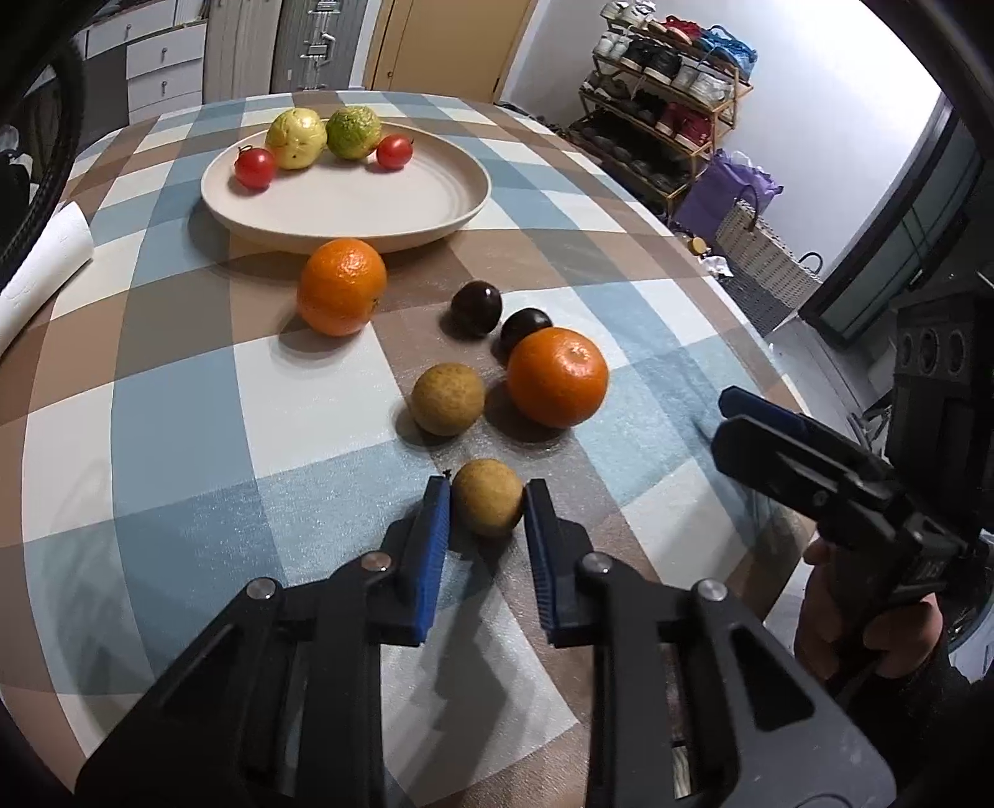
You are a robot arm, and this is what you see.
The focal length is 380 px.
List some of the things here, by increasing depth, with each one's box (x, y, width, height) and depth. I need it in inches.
- yellow green fruit: [452, 459, 71, 79]; 4.6 in
- yellow green fruit: [410, 363, 75, 74]; 5.2 in
- dark round fruit: [499, 308, 54, 48]; 6.8 in
- dark round fruit: [450, 280, 53, 57]; 6.8 in
- red cherry tomato: [234, 146, 43, 44]; 7.2 in
- yellow green fruit: [265, 108, 62, 62]; 7.7 in
- red cherry tomato: [376, 135, 37, 35]; 9.5 in
- white plate: [201, 123, 290, 131]; 10.2 in
- shoe: [675, 110, 38, 40]; 41.4 in
- purple bag: [674, 149, 110, 95]; 44.5 in

